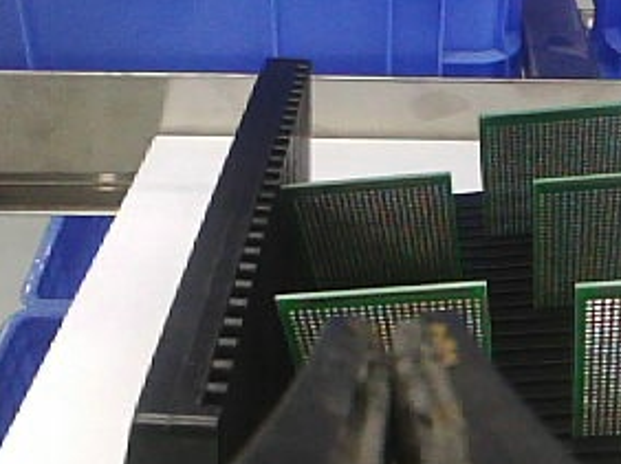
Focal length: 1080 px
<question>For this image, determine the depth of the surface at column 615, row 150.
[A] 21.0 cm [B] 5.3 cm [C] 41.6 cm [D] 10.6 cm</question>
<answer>[C]</answer>
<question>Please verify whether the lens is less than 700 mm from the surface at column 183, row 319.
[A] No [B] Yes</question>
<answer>[B]</answer>
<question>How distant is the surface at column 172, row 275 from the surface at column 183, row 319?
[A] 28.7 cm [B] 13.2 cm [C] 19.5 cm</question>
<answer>[C]</answer>
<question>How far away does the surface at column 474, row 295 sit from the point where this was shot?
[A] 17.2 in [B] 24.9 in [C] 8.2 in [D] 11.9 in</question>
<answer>[D]</answer>
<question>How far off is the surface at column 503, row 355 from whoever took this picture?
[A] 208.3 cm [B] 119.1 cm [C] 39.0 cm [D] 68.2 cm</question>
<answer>[C]</answer>
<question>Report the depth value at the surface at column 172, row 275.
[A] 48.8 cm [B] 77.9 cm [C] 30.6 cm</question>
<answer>[A]</answer>
